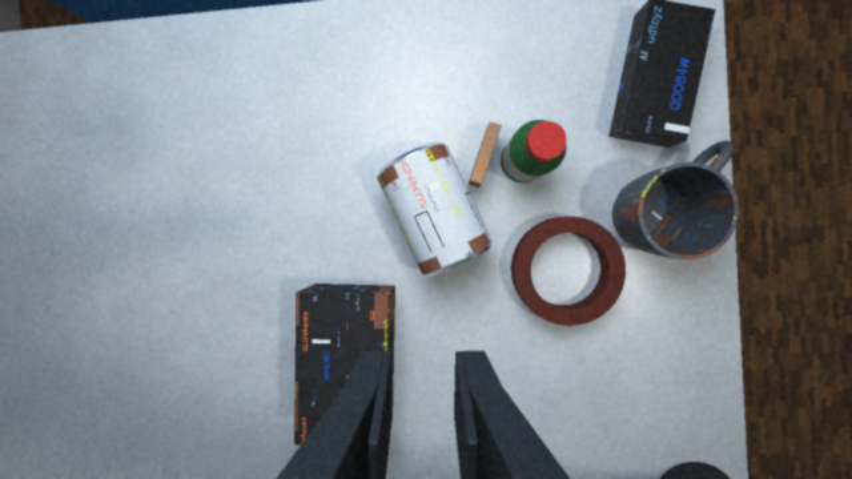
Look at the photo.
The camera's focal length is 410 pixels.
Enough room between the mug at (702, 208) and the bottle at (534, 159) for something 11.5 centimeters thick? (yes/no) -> no
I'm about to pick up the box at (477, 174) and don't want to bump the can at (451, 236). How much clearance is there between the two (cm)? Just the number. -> 0.5
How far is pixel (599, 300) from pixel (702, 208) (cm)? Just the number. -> 13.0
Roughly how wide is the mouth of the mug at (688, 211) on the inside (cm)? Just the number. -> 7.7
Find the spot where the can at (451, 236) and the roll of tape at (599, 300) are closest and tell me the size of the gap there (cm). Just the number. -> 3.0
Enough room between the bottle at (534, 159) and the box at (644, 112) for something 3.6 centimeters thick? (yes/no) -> yes
